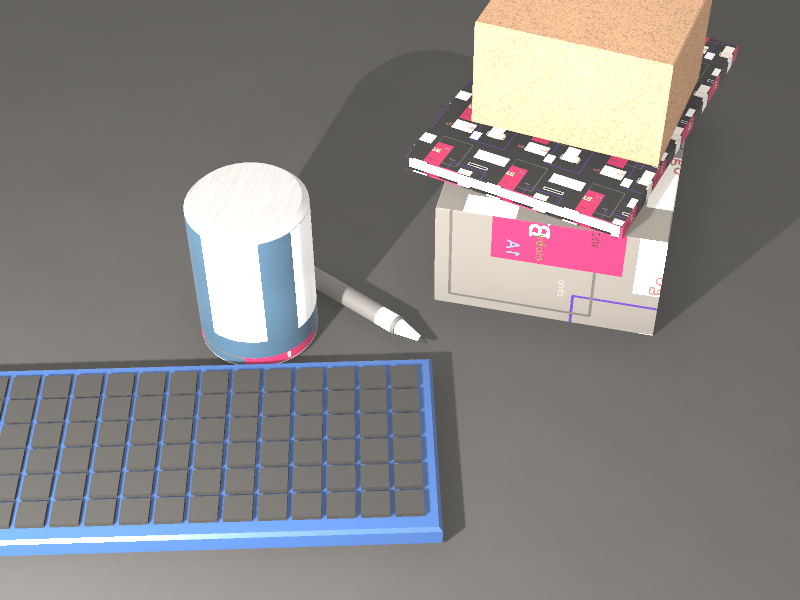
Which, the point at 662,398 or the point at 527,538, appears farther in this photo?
the point at 662,398

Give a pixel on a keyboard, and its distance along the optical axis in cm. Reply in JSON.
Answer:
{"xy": [218, 457], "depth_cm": 78.6}

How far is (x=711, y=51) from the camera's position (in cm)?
94.5

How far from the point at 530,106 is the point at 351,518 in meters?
0.285

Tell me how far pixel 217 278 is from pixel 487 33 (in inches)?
8.74

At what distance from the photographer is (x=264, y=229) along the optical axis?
78.6 centimetres

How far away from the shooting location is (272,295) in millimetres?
814

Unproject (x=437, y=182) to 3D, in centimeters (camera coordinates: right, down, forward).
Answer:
(2.7, -8.4, 98.7)

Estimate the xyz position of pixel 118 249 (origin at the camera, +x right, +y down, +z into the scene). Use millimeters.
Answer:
(-192, -34, 939)

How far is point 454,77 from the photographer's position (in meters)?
1.080

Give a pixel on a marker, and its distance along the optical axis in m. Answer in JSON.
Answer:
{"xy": [364, 306], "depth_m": 0.881}

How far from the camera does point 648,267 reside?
2.744 feet

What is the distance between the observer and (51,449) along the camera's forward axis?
79.1 cm

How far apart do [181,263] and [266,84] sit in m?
0.210

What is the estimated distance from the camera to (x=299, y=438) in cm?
79.7

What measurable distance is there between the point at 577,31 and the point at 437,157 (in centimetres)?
11.6

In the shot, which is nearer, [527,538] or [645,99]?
[527,538]

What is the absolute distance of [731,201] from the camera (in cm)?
97.0

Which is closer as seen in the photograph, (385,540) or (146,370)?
(385,540)
